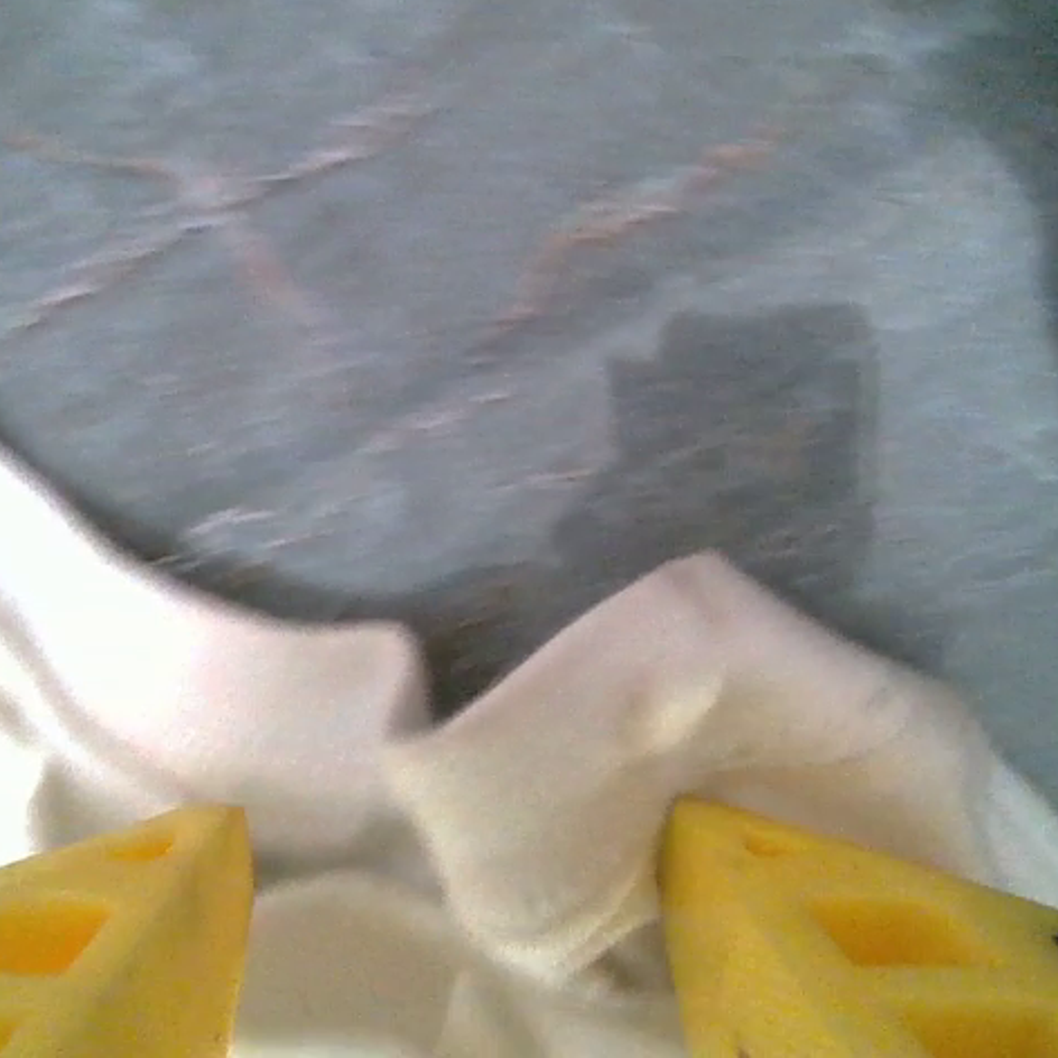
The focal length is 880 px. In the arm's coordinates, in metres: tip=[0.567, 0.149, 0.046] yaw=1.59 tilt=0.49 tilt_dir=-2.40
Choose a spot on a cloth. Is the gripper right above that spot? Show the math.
Cloth: pixel (622, 700)
Where the gripper would land: (466, 826)
Error right in the image ~ 0.015 m
Error up in the image ~ 0.015 m
Image right, in the arm's axes = (cos(yaw), sin(yaw)) = (cos(1.59), sin(1.59)) = (-0.019, 1.000)
Image up, in the arm's axes = (-sin(yaw), cos(yaw)) = (-1.000, -0.019)
Move = error right * image right + error up * image up = 0.015 * (-0.019, 1.000) + 0.015 * (-1.000, -0.019) = (-0.015, 0.015) m
Target = tip + move = (0.567, 0.149) + (-0.015, 0.015) = (0.552, 0.164) m
Length of the move = sqrt((-0.015)**2 + 0.015**2) = 0.021 m
Lined up (within 0.02 m)? 0.021 >= 0.02, so no
